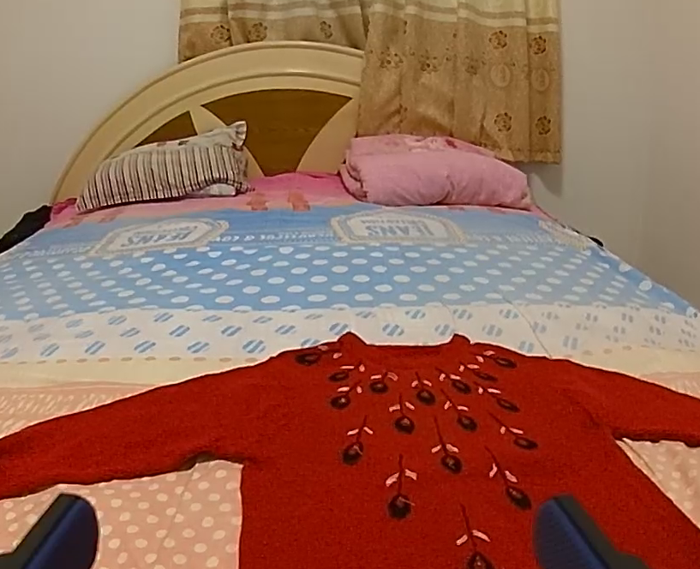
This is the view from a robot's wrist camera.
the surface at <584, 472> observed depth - 41.2 centimeters
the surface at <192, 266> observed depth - 97.2 centimeters
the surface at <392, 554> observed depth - 33.1 centimeters
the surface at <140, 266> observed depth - 99.5 centimeters
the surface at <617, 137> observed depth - 203.0 centimeters
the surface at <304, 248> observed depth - 108.3 centimeters
